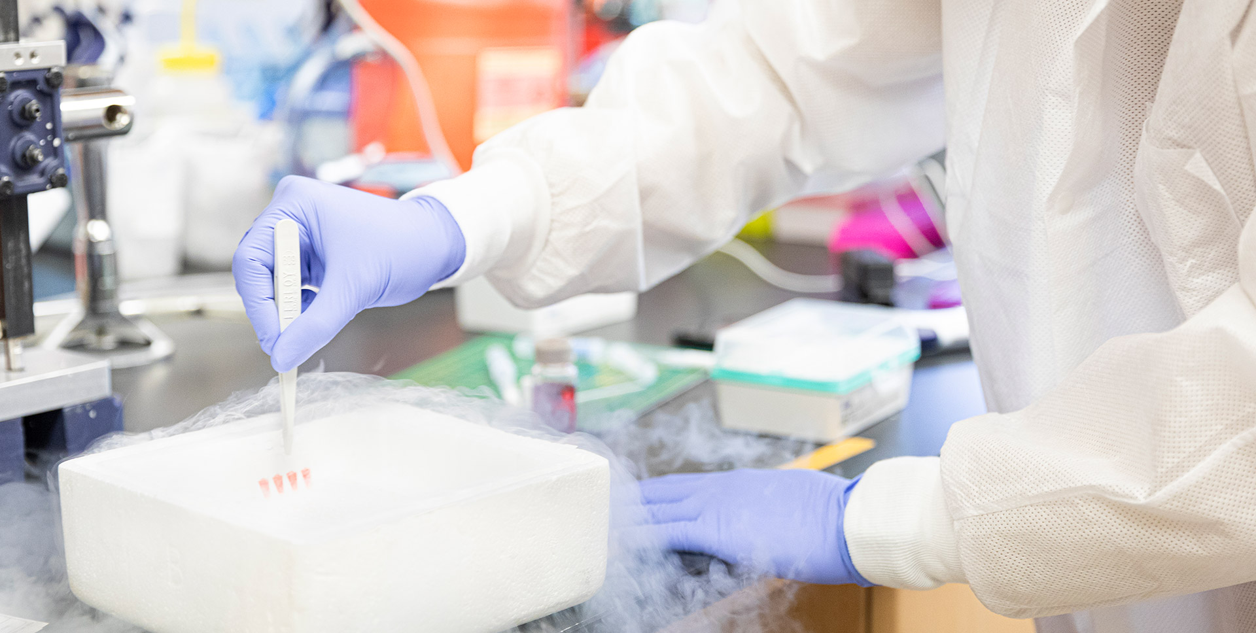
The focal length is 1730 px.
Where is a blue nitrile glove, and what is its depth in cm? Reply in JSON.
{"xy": [759, 522], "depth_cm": 111.2}
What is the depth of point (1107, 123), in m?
1.101
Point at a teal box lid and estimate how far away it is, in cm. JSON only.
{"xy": [814, 347], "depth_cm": 138.6}
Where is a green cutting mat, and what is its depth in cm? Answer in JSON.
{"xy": [591, 377], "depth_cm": 148.9}
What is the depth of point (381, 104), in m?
1.803
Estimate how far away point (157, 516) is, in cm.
92.2
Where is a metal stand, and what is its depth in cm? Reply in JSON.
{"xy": [98, 240], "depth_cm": 141.6}
